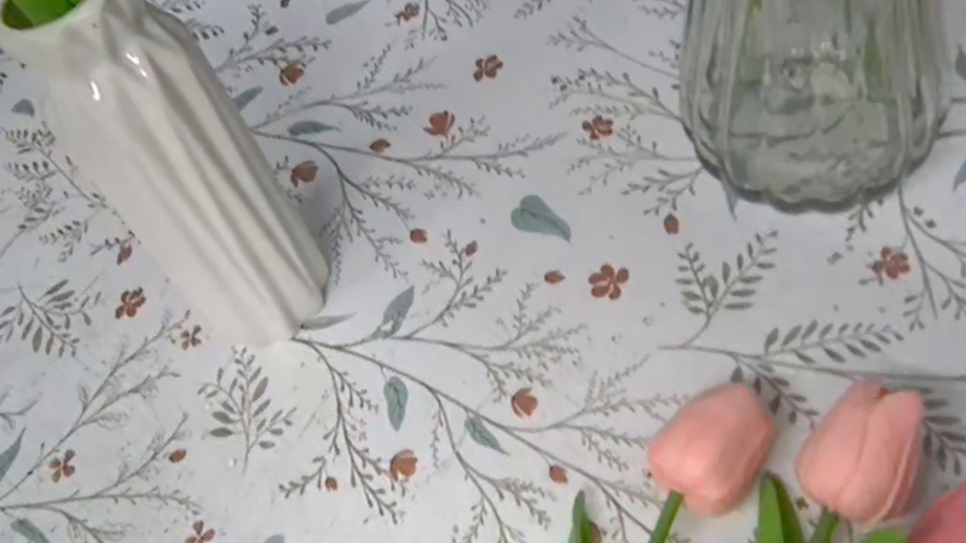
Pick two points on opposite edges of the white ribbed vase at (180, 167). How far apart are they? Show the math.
Real size ≈ 5.7 cm
Edges: (114, 208), (247, 126)
Size in pixels = √((247 - 114)² + (208 - 126)²) = 156 px
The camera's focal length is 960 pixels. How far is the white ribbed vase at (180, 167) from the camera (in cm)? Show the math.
Depth = focal length × real size / size in pixels = 960 × 5.7 / 156 = 35.1 cm
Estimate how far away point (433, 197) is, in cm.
46.4
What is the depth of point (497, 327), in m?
0.409
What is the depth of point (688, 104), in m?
0.399
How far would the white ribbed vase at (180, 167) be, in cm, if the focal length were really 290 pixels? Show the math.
Depth = focal length × real size / size in pixels = 290 × 5.7 / 156 = 10.6 cm
